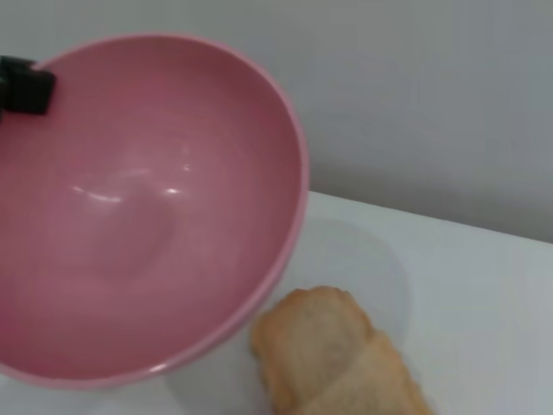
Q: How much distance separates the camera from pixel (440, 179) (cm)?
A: 38.2 cm
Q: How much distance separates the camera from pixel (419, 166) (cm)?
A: 38.0 cm
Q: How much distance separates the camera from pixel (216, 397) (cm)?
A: 30.0 cm
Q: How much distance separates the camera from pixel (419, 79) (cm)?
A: 32.9 cm
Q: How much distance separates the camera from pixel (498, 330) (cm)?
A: 31.9 cm
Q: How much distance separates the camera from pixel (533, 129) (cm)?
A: 32.0 cm
